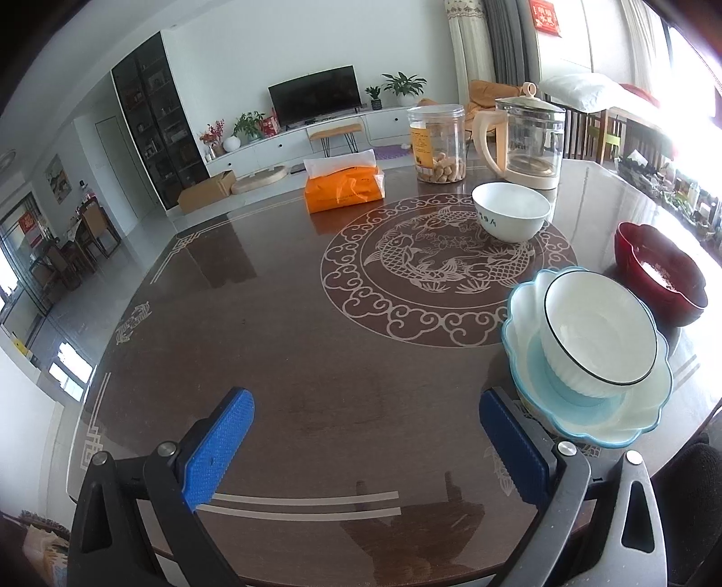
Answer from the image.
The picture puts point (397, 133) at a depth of 238.8 cm.
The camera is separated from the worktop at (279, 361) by 28.1 cm.
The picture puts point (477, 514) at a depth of 15.0 cm.
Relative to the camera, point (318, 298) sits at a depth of 33.6 cm.
